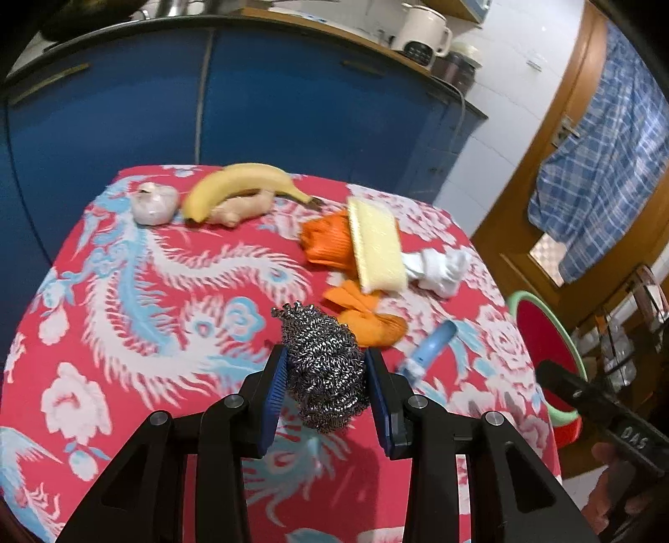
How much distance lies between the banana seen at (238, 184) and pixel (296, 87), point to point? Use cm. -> approx 33.7 centimeters
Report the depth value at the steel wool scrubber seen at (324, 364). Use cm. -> Roughly 10.3 centimeters.
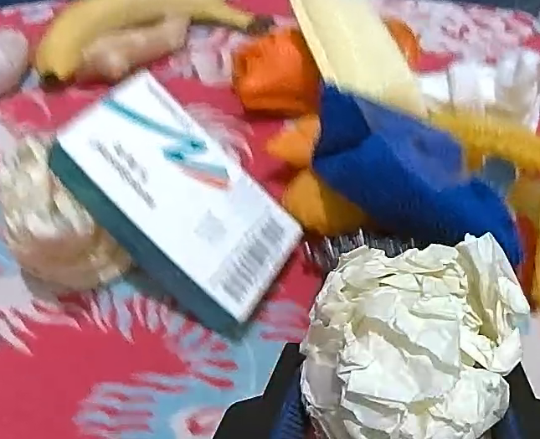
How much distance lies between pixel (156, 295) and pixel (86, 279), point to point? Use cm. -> approx 2.9 centimeters
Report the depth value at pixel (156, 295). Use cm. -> Roughly 19.9 centimeters.
